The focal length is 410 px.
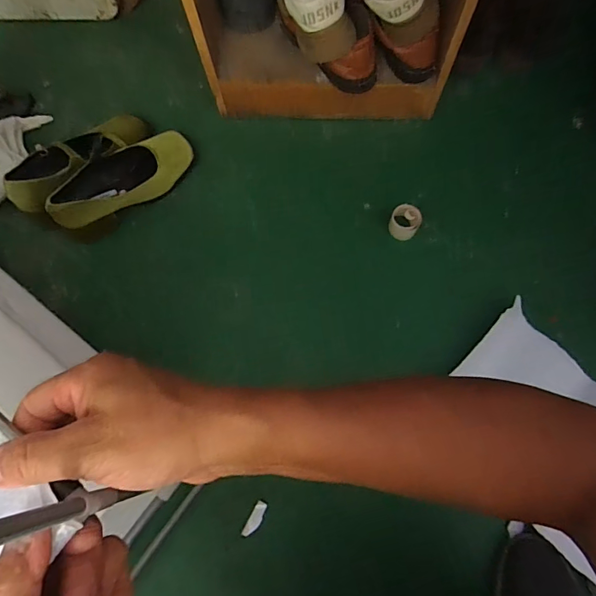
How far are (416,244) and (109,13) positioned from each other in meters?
0.775

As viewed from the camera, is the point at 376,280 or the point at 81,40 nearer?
the point at 376,280

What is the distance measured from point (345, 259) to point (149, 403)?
51.6 centimetres

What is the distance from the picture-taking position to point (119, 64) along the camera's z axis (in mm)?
761

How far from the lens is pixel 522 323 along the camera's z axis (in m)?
0.617

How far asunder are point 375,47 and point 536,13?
0.302 m

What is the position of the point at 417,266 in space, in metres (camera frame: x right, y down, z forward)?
(0.198, -0.053, 0.665)

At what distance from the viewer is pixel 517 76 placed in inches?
27.76

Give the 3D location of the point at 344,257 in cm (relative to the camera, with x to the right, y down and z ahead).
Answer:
(8.3, -7.1, 70.7)

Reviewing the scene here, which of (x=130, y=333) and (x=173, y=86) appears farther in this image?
(x=173, y=86)

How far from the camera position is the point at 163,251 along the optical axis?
694 mm

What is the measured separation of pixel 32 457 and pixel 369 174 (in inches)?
24.61

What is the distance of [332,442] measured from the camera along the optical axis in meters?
0.244

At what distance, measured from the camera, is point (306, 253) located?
0.717 m

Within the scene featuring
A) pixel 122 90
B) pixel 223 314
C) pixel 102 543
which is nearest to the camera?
pixel 102 543

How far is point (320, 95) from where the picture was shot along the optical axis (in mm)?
665

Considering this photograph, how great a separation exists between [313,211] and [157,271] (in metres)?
0.281

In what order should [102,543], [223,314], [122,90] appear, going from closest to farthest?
[102,543] < [223,314] < [122,90]

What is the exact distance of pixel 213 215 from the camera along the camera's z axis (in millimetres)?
683

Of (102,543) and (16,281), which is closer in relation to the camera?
(102,543)

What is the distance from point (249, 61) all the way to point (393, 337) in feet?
1.695

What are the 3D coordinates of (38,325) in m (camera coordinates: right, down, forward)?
(-0.360, 0.036, 0.600)

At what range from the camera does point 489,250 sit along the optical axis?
667 mm
